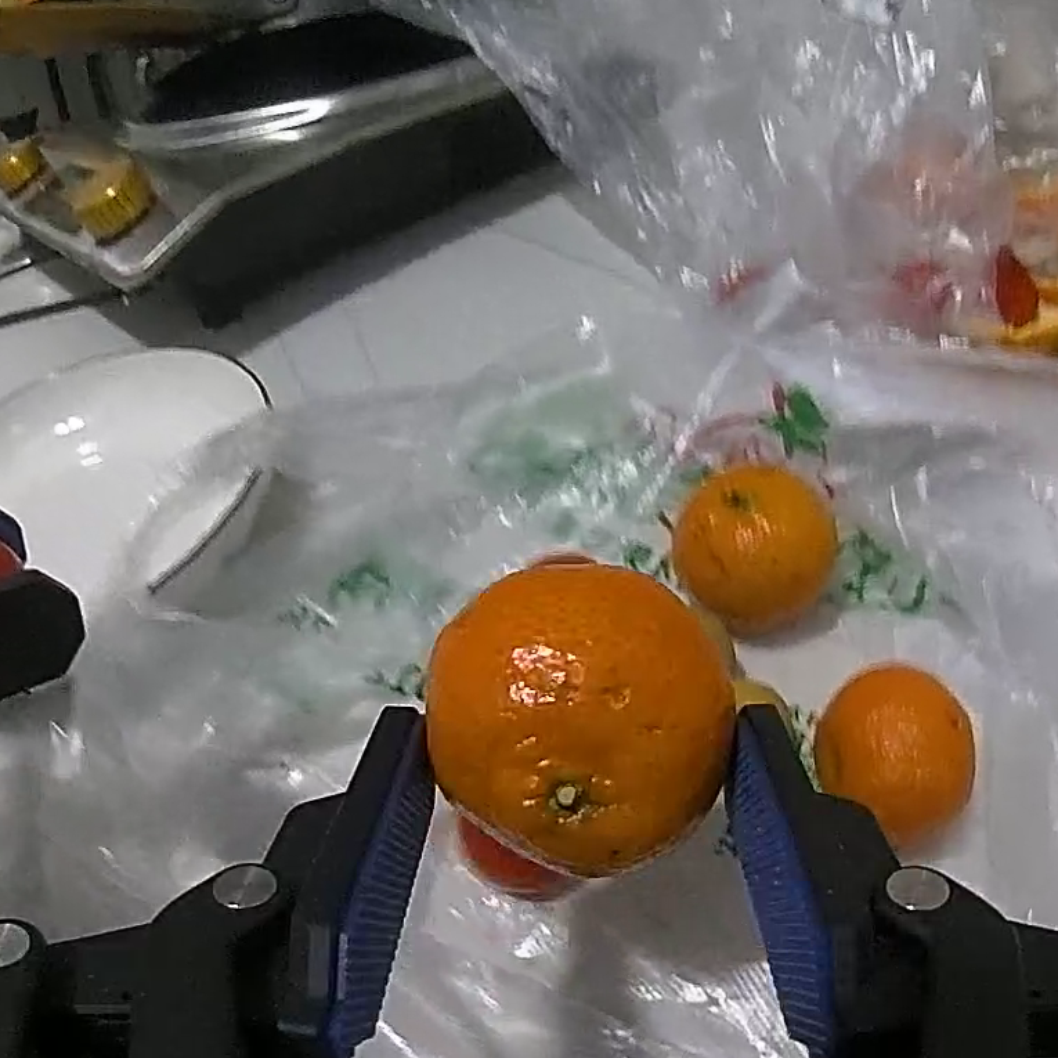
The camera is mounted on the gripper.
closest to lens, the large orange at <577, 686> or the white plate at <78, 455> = The large orange.
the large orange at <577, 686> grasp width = 0.04 m.
